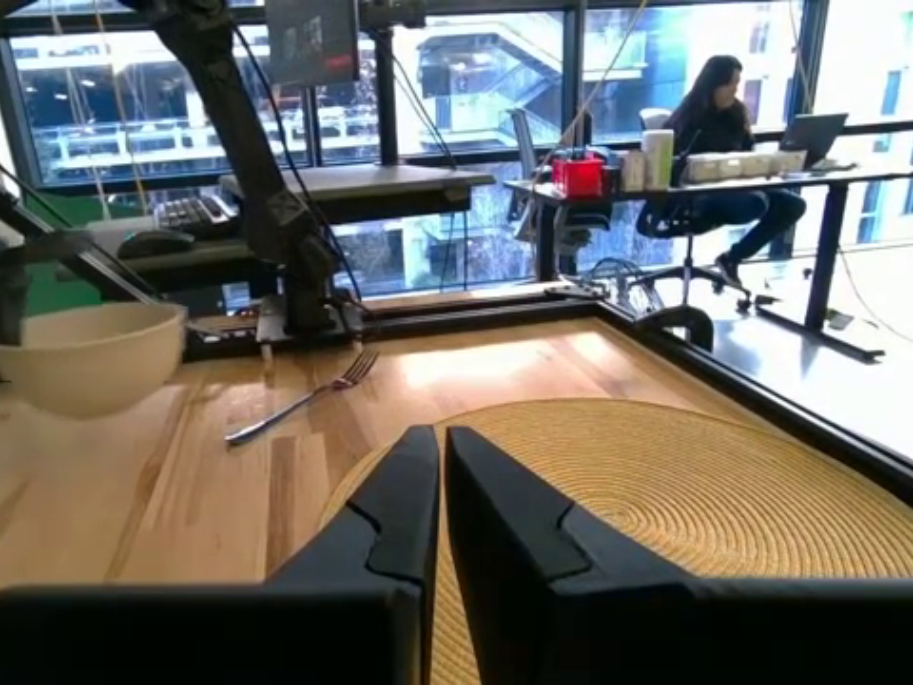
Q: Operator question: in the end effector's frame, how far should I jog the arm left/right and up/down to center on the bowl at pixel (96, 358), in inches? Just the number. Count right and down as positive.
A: -9.2, 4.7
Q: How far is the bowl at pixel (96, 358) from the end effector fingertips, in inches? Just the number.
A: 17.0
